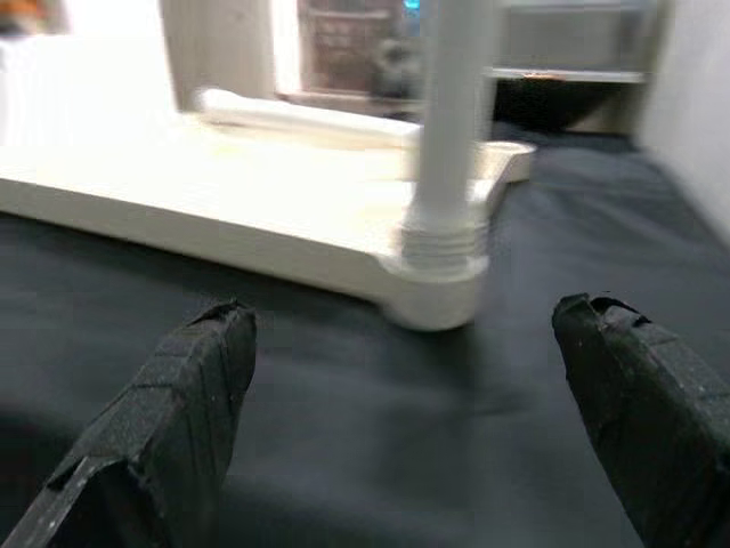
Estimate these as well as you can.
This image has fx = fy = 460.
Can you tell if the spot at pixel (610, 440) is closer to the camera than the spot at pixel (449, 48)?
Yes
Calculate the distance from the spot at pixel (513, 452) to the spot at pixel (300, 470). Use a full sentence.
The spot at pixel (300, 470) lies at a distance from the spot at pixel (513, 452) of about 3 in.
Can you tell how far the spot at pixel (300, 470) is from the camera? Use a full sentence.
From where the picture was taken, the spot at pixel (300, 470) is about 7 in away.
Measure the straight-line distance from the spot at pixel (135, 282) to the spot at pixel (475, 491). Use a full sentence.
A straight line from the spot at pixel (135, 282) to the spot at pixel (475, 491) would be 10 in long.
